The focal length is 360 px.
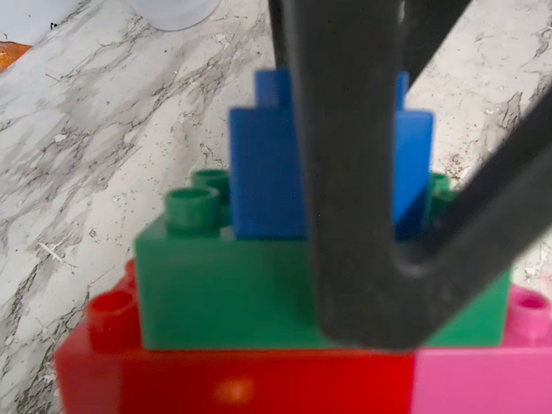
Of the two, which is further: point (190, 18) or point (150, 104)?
point (190, 18)

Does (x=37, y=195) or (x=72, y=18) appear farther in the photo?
(x=72, y=18)

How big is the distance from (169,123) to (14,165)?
0.494 feet

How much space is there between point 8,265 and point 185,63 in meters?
0.226

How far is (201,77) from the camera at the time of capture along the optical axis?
1.192 ft

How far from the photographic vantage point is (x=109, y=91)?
383 millimetres

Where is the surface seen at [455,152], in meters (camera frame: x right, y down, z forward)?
(0.139, -0.039, 0.267)

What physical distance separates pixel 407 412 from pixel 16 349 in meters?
0.304

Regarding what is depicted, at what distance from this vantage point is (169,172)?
319 millimetres

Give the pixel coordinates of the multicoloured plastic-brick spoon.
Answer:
[237, 310]

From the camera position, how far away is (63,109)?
15.15 inches

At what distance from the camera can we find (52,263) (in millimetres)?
304

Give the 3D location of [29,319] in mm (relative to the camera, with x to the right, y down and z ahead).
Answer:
(-177, 75, 287)

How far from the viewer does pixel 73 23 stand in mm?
455

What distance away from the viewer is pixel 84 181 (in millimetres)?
336

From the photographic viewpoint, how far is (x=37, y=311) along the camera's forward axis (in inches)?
11.34

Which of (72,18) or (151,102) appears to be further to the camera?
(72,18)
